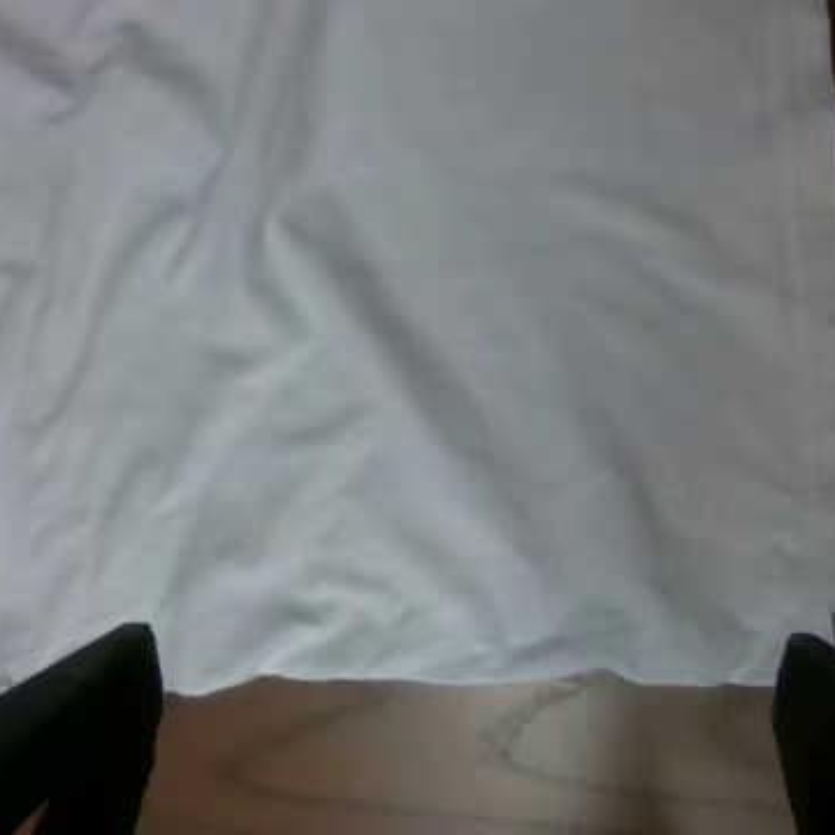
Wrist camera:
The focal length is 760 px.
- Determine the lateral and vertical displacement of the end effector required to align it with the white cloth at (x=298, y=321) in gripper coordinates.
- left: 7.4cm / down: 2.5cm
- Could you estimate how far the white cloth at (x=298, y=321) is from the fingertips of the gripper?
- 24.6cm
